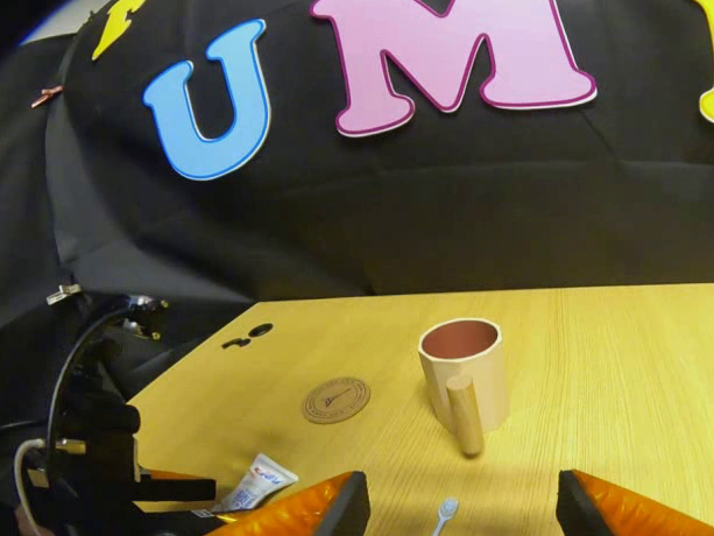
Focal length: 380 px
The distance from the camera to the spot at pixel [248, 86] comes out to 531 mm.
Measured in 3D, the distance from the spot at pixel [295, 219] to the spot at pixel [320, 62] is 303 mm.
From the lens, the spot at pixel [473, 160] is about 474 mm away.
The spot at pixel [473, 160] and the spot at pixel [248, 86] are 386 mm apart.
